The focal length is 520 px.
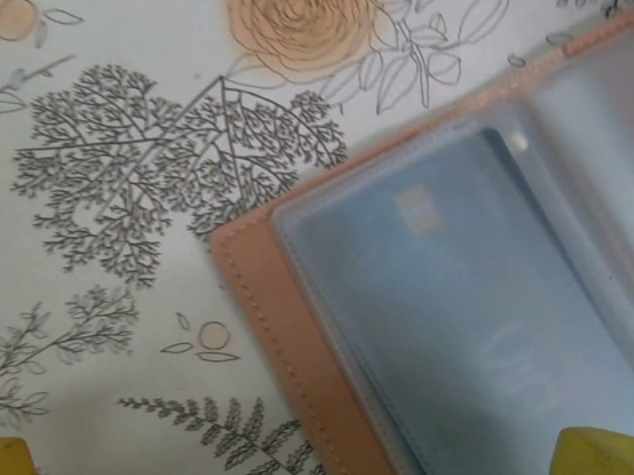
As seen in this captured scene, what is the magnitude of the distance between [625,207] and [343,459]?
91 mm

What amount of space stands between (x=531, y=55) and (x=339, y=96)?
0.052 m

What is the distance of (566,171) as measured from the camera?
135 mm

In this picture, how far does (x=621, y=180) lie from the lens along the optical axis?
0.134 meters

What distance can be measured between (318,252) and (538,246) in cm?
5.2

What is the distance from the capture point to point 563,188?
13.4 cm

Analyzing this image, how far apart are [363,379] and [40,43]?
0.123 meters

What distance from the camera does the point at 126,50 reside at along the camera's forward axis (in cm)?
13.9

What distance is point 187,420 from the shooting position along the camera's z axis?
123 millimetres

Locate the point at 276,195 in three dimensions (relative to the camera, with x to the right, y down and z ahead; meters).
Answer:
(-0.010, -0.011, 0.134)

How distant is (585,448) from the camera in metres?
0.085

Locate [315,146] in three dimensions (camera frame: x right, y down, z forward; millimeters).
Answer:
(-1, -24, 137)

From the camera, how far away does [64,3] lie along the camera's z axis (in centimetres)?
14.1

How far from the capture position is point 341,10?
14.4cm

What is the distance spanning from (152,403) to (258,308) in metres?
0.035

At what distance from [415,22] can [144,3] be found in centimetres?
7.3

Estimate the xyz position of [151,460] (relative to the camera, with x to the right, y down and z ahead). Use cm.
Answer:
(-4.0, 5.5, 12.1)

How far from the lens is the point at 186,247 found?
13.1cm
